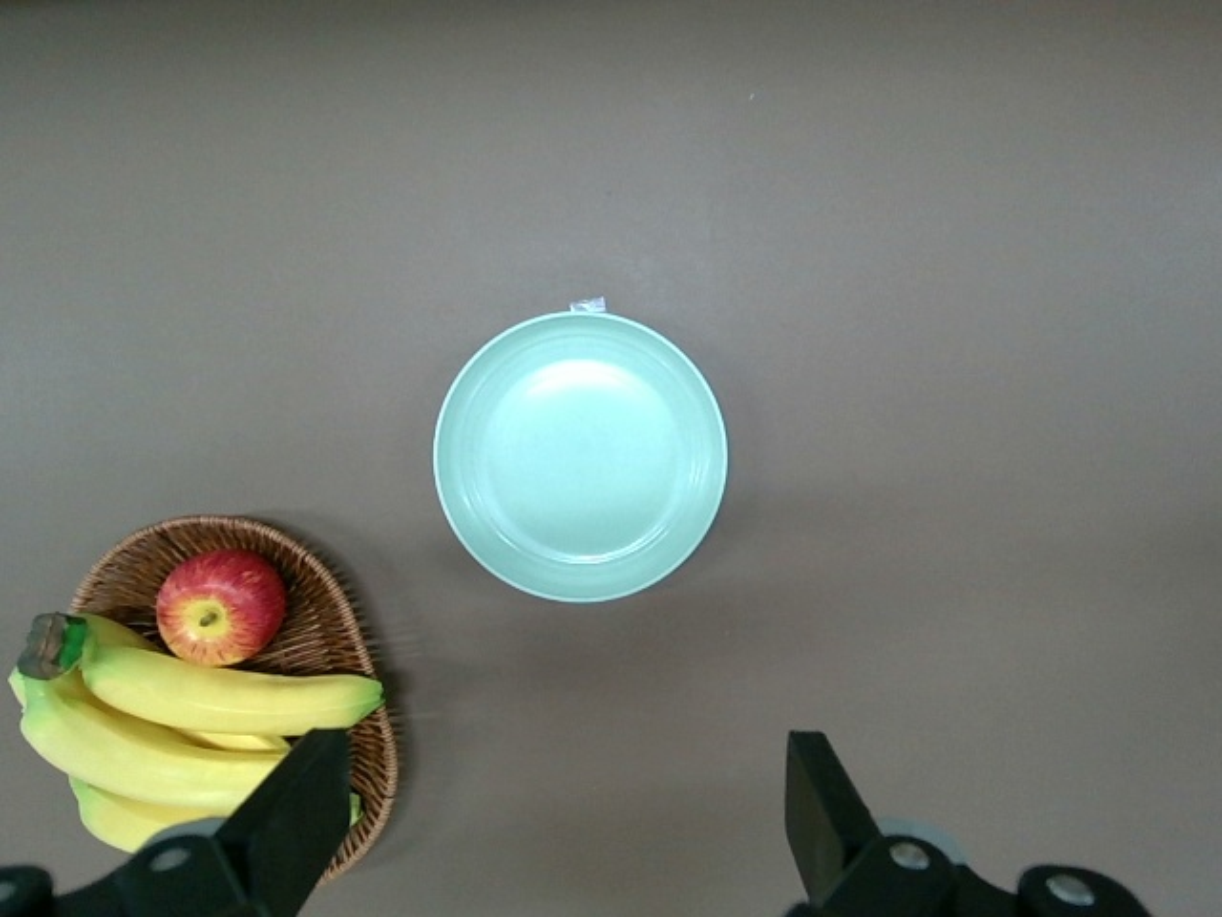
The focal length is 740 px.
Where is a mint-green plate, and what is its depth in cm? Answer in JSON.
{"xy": [583, 461], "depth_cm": 51.7}
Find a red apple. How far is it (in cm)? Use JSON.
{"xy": [218, 606], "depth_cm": 46.2}
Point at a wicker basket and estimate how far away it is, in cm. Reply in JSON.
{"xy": [231, 532], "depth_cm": 49.8}
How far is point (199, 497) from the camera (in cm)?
52.5
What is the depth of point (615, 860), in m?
0.56
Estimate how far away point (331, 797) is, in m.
0.14
